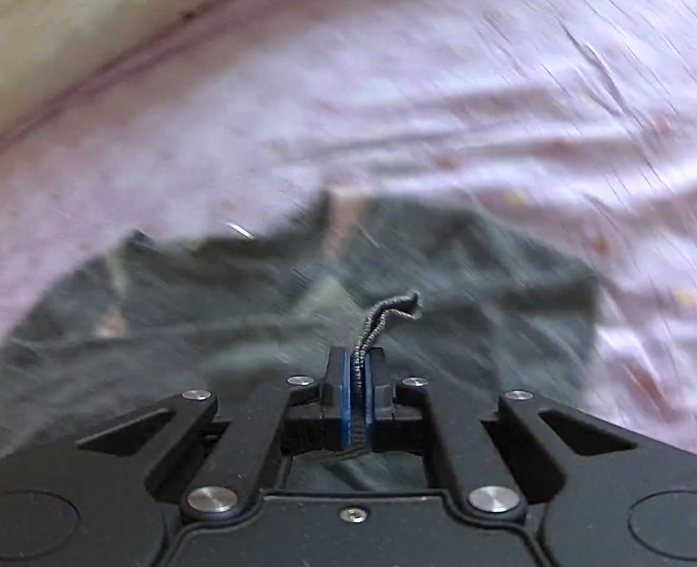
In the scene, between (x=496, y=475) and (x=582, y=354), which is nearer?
(x=496, y=475)

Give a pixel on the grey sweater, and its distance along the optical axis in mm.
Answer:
(287, 316), 296 mm

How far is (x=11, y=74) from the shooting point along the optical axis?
0.530 metres

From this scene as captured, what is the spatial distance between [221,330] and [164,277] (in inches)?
2.96

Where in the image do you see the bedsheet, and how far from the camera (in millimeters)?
[575, 118], 299 millimeters

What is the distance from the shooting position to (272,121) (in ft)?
1.304

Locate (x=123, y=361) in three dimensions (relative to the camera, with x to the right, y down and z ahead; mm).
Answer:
(-164, 58, 320)

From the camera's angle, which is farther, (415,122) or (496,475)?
(415,122)

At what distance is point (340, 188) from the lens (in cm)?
33.3

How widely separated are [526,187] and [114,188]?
38.0cm

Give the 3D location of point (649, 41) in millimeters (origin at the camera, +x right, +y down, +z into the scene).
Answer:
(256, -201, 309)

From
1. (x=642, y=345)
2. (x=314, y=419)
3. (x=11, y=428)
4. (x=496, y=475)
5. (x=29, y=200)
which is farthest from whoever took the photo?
(x=29, y=200)

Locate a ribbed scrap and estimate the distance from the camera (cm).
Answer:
[389, 316], 27.1 cm

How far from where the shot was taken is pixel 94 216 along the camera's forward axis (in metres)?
0.424

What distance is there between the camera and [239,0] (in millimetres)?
499

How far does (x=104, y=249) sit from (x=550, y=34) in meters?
0.440

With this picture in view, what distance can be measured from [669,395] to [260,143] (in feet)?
1.152

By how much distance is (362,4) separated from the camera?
45.0 cm

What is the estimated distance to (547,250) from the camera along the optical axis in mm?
266

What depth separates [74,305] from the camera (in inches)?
14.29
